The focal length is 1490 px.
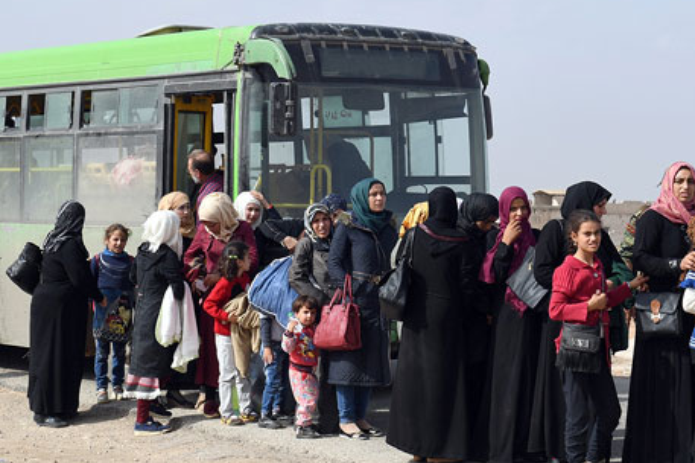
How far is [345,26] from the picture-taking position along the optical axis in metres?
12.3

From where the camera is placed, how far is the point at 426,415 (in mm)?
9185

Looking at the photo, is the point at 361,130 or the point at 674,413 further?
the point at 361,130

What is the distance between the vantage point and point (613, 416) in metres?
8.25

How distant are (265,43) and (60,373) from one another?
3.03 metres

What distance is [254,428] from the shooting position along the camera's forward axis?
1066cm

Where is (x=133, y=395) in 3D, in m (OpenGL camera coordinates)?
(-1.58, -1.21, -11.08)

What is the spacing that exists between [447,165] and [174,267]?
9.49 feet

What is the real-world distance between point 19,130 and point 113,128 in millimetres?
1430

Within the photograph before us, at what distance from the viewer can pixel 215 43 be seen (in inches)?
482

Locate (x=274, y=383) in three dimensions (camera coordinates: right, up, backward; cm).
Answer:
(-52, -108, -1064)

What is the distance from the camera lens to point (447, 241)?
9.19 m

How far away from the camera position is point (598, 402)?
8247 millimetres

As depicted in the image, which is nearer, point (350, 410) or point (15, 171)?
point (350, 410)

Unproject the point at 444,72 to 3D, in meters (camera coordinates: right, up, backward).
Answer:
(0.83, 1.35, -12.64)

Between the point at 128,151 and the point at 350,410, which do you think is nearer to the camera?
the point at 350,410

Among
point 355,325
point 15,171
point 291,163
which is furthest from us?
point 15,171

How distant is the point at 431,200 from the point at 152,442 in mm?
2748

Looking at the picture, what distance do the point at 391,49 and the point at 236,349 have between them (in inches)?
122

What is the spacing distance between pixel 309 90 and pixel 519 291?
12.0 ft

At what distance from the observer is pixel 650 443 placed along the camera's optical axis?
8.22 meters

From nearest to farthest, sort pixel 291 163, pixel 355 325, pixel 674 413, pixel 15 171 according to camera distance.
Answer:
pixel 674 413, pixel 355 325, pixel 291 163, pixel 15 171

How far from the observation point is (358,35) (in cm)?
1231
